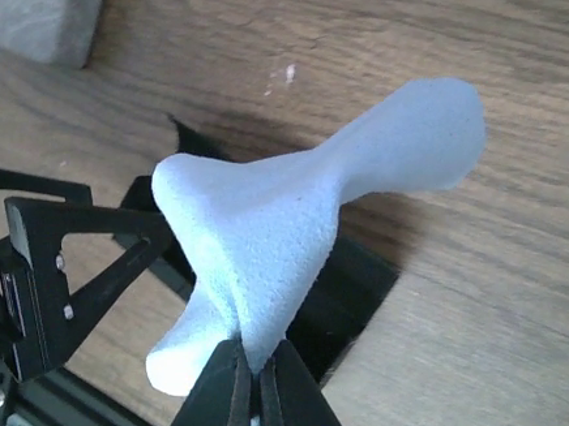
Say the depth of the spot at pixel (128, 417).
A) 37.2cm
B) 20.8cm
A) 37.2cm
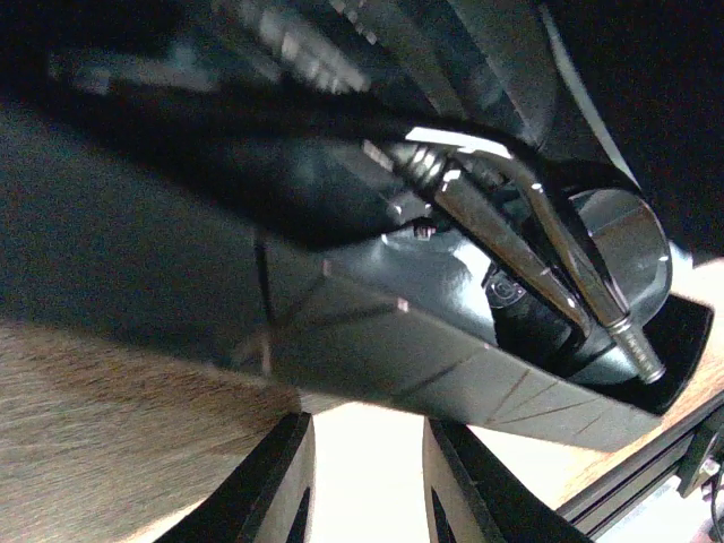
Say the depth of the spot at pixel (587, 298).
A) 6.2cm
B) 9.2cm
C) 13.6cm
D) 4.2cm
B) 9.2cm
